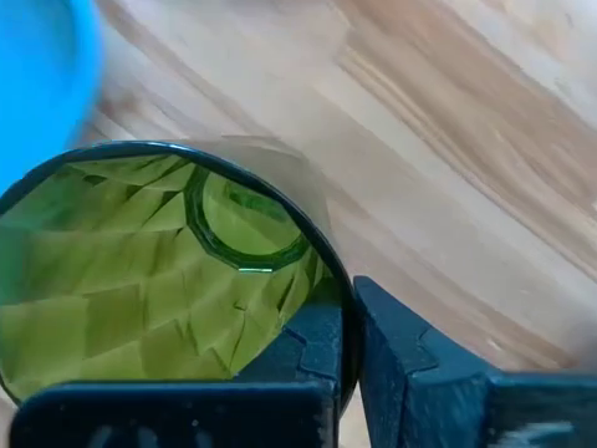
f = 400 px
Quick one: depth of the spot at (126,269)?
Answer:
Around 5.7 in.
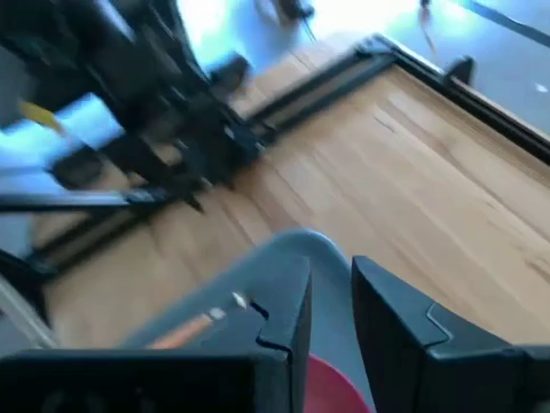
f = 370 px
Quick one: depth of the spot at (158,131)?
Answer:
Around 12.9 in.
